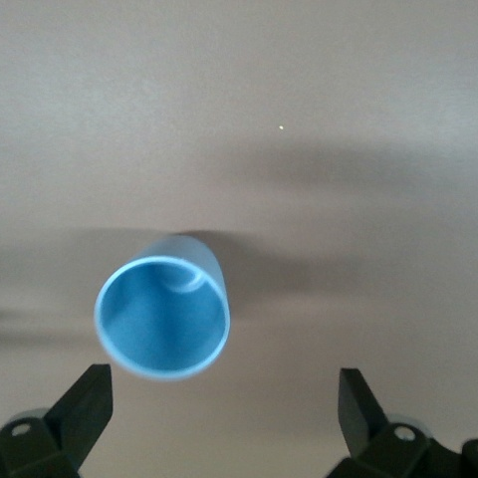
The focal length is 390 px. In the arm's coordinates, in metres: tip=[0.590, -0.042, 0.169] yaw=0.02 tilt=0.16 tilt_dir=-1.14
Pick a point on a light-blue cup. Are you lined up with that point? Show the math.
Light-blue cup: pixel (161, 309)
Where the gripper would land: (225, 312)
Error right in the image ~ -0.050 m
Error up in the image ~ -0.023 m
Image right, in the arm's axes = (cos(yaw), sin(yaw)) = (cos(0.02), sin(0.02)) = (1.000, 0.020)
Image up, in the arm's axes = (-sin(yaw), cos(yaw)) = (-0.020, 1.000)
Move = error right * image right + error up * image up = -0.050 * (1.000, 0.020) + (-0.023) * (-0.020, 1.000) = (-0.050, -0.024) m
Target = tip + move = (0.590, -0.042) + (-0.050, -0.024) = (0.540, -0.066) m
Distance to move = sqrt((-0.050)**2 + (-0.024)**2) = 0.055 m
Lined up (within 0.02 m)? 0.055 >= 0.02, so no
